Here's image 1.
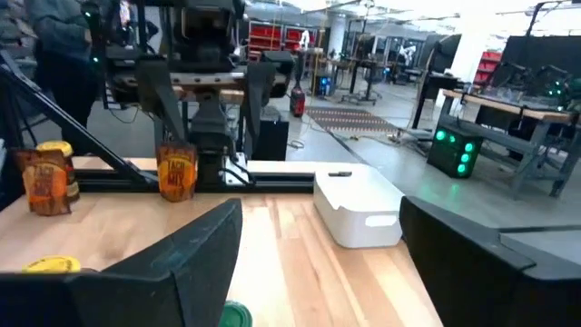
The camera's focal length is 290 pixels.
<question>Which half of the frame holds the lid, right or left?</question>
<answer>left</answer>
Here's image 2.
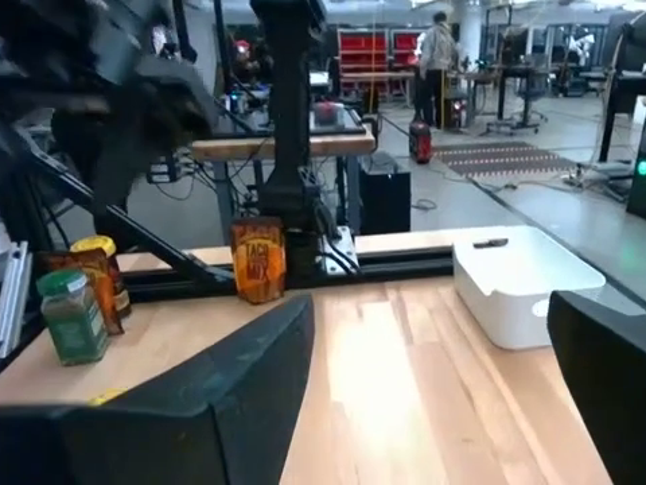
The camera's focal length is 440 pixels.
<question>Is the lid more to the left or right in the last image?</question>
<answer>left</answer>
